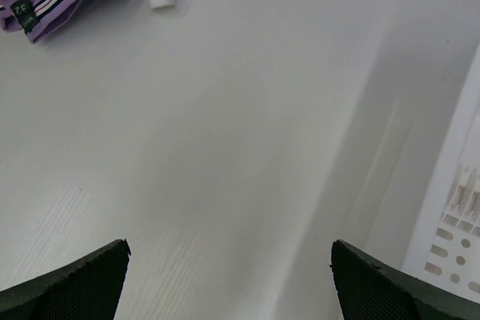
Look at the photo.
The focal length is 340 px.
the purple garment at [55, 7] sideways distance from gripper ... Left by 19.2 centimeters
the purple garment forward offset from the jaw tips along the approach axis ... 31.5 centimeters
